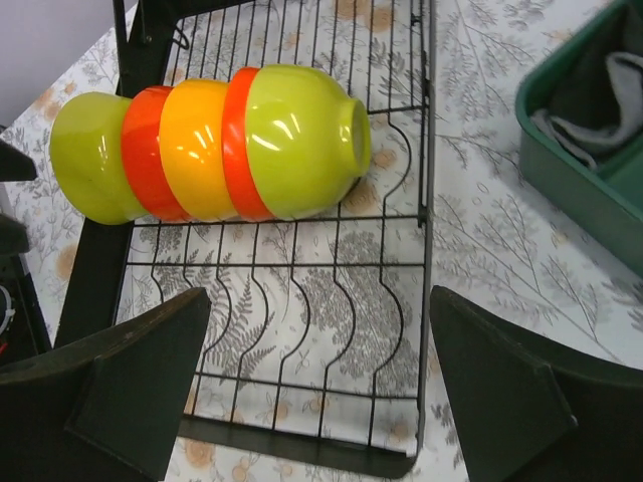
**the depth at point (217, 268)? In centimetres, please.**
36.2 centimetres

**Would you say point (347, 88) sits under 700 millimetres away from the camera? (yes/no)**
yes

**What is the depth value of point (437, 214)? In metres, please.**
0.305 metres

